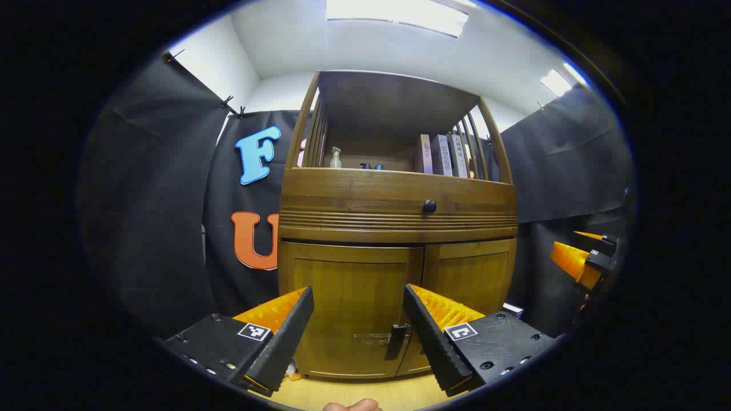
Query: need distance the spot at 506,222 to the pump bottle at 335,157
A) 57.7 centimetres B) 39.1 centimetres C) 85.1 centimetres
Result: A)
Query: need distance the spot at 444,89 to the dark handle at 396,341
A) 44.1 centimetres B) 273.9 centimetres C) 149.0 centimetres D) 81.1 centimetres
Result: D)
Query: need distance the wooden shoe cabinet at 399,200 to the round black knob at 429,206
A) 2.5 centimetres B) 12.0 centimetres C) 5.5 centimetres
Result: C)
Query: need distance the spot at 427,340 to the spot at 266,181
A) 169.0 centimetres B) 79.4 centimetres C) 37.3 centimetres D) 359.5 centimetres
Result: B)
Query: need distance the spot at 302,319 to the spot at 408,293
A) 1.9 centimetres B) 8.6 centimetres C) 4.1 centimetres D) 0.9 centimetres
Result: B)
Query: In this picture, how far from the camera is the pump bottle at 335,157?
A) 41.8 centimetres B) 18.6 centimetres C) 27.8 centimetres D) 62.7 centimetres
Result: D)
